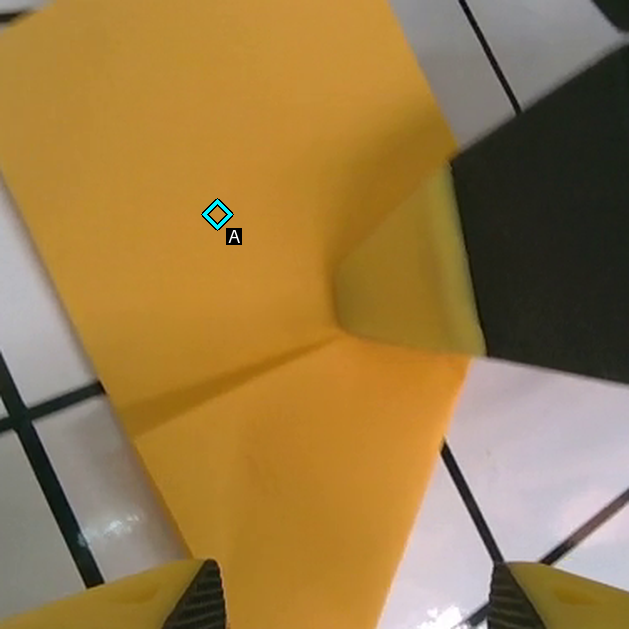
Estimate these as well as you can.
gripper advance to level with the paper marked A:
113 mm
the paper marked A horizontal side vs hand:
Left
